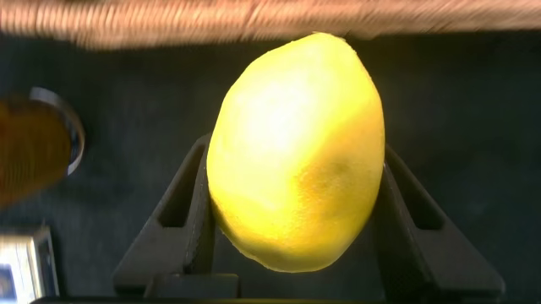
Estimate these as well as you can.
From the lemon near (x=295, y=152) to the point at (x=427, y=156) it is eighteen centimetres.
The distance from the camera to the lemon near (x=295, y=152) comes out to eight centimetres.
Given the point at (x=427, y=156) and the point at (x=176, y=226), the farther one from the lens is the point at (x=427, y=156).
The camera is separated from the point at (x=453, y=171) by twenty-two centimetres.
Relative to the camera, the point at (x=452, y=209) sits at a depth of twenty-three centimetres.
